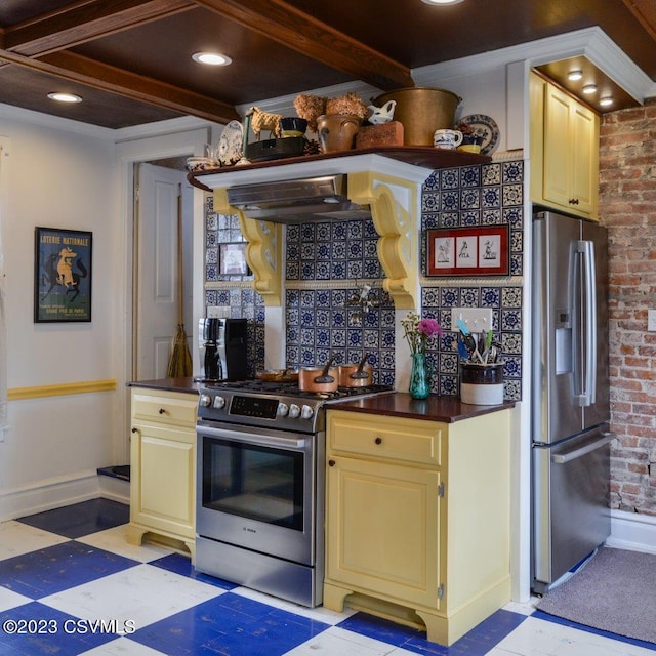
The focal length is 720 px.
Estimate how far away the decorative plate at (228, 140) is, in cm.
366.0
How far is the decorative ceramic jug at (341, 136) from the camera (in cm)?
310.9
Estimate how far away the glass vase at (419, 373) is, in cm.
319.3
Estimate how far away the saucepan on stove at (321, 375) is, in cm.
319.3
